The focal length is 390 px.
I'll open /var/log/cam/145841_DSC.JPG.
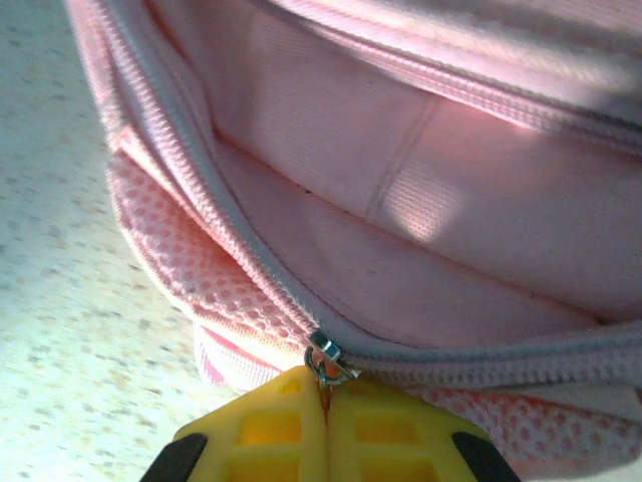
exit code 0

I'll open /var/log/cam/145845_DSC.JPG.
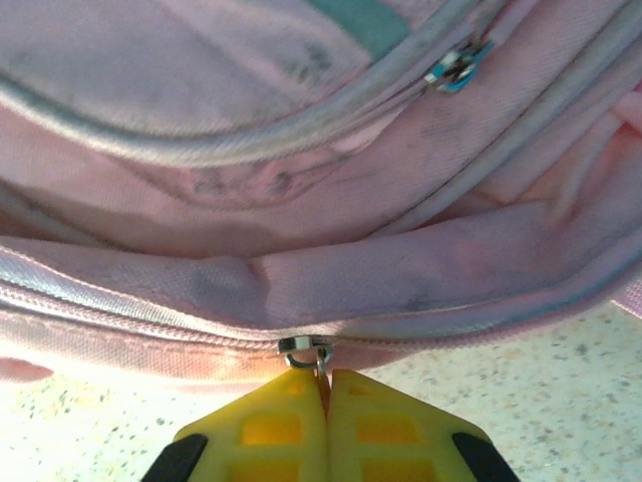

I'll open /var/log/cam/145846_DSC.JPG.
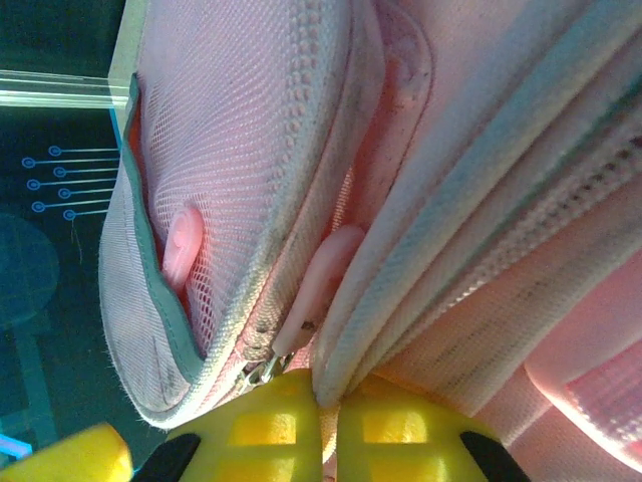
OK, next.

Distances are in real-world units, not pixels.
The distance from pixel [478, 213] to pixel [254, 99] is 58 millimeters.
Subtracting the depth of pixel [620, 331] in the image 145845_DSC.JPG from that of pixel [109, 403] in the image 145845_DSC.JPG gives 30 millimeters.
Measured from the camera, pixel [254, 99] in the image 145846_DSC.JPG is 91 millimeters away.
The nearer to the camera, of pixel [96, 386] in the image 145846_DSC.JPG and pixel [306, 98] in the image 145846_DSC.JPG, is pixel [306, 98] in the image 145846_DSC.JPG.
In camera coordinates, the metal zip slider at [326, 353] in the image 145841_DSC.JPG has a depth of 86 millimeters.
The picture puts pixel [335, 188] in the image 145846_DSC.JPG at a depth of 81 millimeters.
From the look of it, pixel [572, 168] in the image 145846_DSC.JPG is 56 millimeters from the camera.
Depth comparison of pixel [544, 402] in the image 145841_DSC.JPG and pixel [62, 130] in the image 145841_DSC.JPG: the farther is pixel [62, 130] in the image 145841_DSC.JPG.
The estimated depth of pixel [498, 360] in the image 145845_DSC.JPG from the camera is 157 millimeters.
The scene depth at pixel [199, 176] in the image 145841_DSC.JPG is 101 millimeters.
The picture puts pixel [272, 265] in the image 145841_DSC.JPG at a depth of 97 millimeters.
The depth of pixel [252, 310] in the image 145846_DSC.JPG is 90 millimeters.
